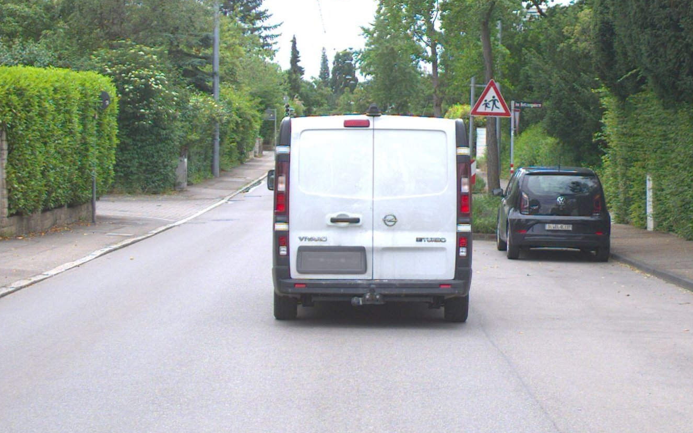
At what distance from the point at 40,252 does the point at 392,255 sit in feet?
40.6

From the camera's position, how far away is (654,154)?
121ft

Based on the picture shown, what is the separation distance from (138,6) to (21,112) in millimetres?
25572

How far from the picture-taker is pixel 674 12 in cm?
2931

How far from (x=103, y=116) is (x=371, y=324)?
2230 centimetres

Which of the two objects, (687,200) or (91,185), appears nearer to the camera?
(687,200)

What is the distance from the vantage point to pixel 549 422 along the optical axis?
34.0ft

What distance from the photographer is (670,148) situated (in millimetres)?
34871

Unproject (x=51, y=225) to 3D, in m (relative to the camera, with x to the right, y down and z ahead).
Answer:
(-5.60, 0.16, 34.09)

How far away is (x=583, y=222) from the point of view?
91.1 feet

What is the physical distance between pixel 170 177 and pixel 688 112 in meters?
27.0

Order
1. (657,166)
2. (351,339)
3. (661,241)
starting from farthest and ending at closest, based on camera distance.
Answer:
(657,166)
(661,241)
(351,339)

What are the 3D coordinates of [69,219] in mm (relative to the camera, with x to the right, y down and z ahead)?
(-5552, 60, 35935)

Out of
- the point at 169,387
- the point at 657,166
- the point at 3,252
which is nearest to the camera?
the point at 169,387

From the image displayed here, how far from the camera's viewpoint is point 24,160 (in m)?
31.2

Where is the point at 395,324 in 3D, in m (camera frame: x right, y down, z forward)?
(0.45, 0.98, 16.34)

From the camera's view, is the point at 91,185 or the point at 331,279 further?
the point at 91,185

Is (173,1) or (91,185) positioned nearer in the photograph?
(91,185)

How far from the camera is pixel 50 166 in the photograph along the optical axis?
3232 centimetres

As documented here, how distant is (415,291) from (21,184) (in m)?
16.7

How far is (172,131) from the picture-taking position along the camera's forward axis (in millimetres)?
55808

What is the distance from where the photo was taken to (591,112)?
58744mm

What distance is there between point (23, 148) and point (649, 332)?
17335mm
